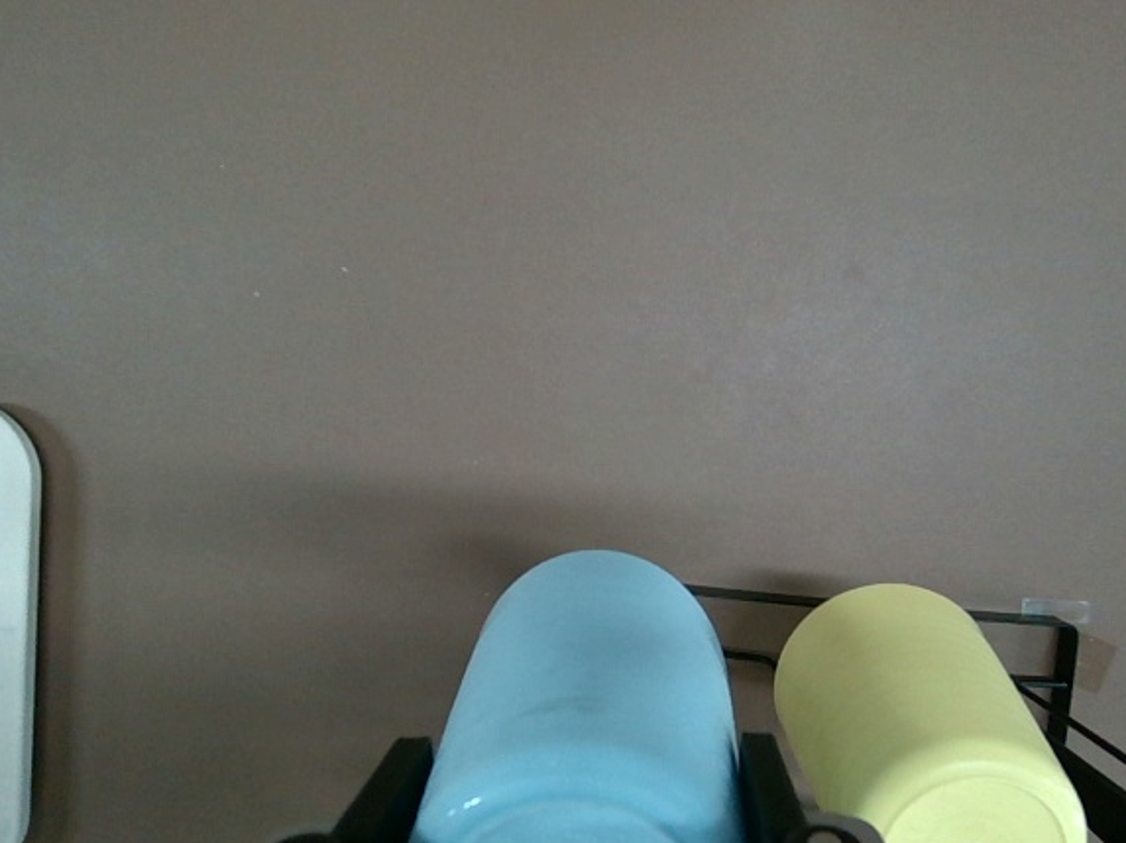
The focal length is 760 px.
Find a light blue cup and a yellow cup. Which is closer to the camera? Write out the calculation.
Light blue cup: pixel (580, 769), depth: about 11.9 cm
Yellow cup: pixel (928, 737), depth: about 18.3 cm
Depths: 11.9 < 18.3
Answer: light blue cup
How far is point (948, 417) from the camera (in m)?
0.333
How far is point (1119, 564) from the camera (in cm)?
33.9
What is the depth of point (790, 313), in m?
0.329
